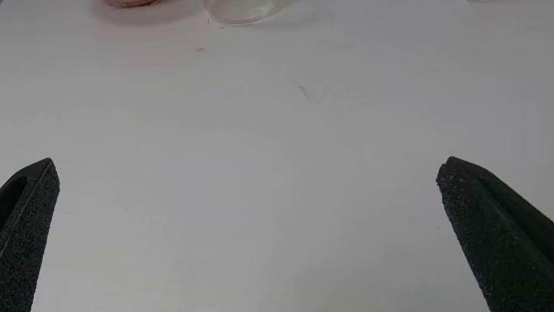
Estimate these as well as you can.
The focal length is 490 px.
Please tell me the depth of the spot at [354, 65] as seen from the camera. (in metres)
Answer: 0.393
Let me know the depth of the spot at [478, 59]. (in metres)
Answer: 0.390
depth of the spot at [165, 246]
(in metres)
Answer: 0.270
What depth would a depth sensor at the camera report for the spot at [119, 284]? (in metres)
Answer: 0.251
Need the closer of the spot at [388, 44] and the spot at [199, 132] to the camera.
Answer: spot at [199, 132]
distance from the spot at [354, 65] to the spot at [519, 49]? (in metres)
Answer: 0.123
